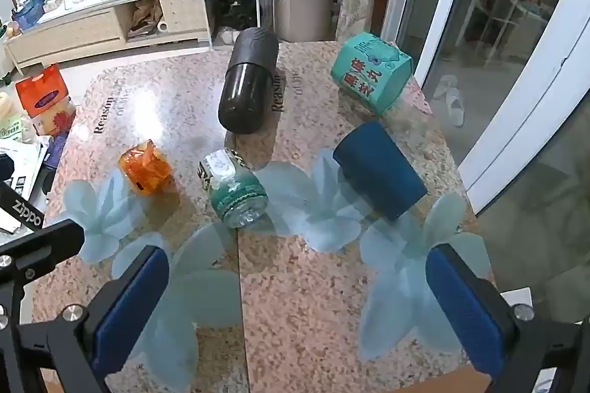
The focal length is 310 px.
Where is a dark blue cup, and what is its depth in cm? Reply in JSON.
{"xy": [379, 169], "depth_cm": 35.5}
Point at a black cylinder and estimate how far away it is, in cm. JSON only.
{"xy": [246, 84], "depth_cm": 42.0}
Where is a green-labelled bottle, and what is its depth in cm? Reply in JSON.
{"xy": [236, 189], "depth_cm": 33.1}
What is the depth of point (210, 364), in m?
0.28
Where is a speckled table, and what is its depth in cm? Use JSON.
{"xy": [311, 344], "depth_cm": 29.5}
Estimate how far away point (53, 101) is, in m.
0.73
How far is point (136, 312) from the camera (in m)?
0.08
